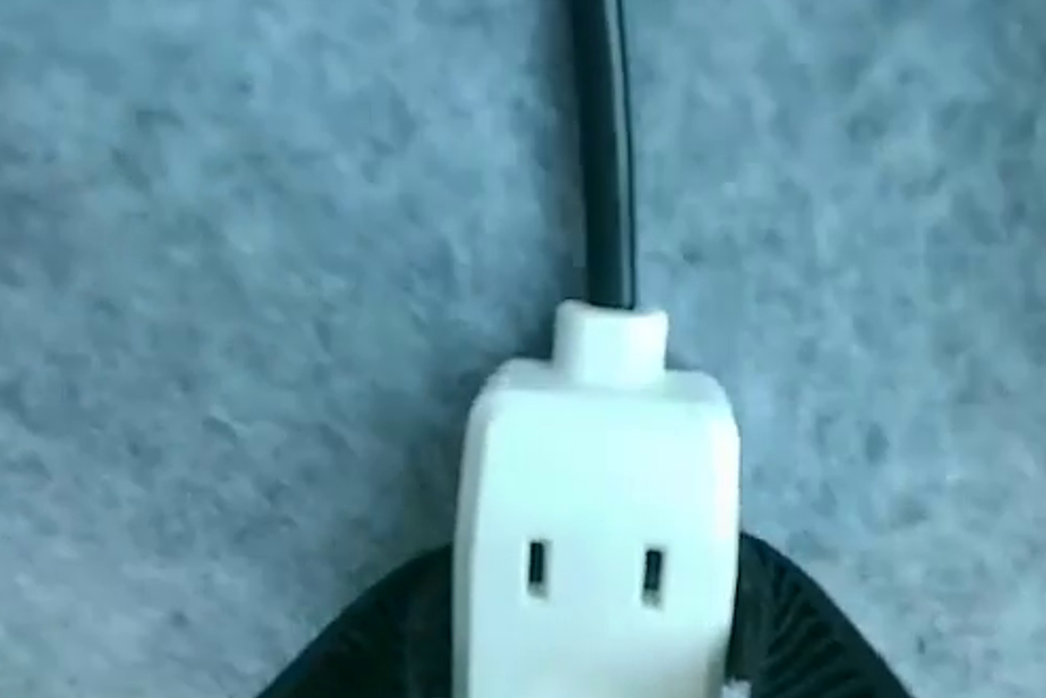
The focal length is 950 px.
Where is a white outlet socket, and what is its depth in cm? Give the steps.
Pixel: (597, 592)
Opposite edges: (456, 551), (735, 570)
Size in the image = √((735 − 456)² + (570 − 551)²) = 280 px
Real size ≈ 3.0 cm
Distance from the camera = focal length × real size ÷ size in the image = 950 × 3.0 ÷ 280 = 10.2 cm
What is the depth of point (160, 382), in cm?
10.7
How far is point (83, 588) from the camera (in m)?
0.118
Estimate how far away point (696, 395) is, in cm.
10.4
